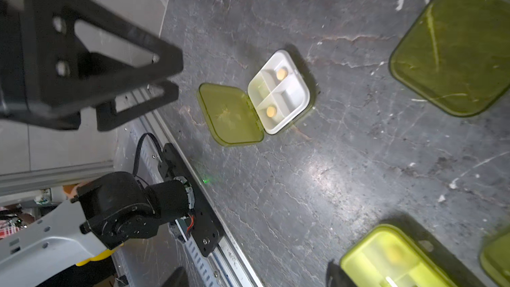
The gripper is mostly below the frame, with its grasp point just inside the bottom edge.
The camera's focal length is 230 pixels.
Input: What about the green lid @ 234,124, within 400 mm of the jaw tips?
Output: Yep.
